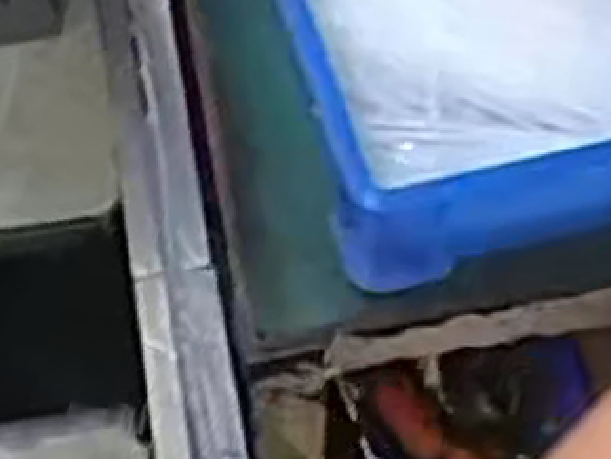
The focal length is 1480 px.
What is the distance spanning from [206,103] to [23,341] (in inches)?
9.24

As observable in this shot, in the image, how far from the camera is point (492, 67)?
728 millimetres

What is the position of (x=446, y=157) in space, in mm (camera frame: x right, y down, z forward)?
(67, -34, 700)

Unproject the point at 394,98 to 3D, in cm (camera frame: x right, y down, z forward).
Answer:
(4.4, -6.4, 72.4)

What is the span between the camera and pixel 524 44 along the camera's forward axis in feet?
2.396

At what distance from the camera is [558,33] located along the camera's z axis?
0.727 m

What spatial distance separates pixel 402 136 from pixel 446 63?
0.046 metres

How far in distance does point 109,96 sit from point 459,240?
0.227 meters

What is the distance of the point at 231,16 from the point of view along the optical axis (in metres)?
0.798

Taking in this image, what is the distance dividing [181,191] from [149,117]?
0.159 feet

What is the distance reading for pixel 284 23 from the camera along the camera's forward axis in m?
0.756

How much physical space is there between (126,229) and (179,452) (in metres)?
0.124

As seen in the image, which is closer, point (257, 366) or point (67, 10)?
point (257, 366)

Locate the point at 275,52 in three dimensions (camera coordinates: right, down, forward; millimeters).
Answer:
(-16, -91, 763)

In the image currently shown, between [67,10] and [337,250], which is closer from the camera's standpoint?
[337,250]

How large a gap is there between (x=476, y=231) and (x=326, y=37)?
13.3 centimetres

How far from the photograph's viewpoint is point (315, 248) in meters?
0.701

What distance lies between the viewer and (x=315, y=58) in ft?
2.380

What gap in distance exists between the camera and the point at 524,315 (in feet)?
2.305

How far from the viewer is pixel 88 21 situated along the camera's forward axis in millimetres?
819
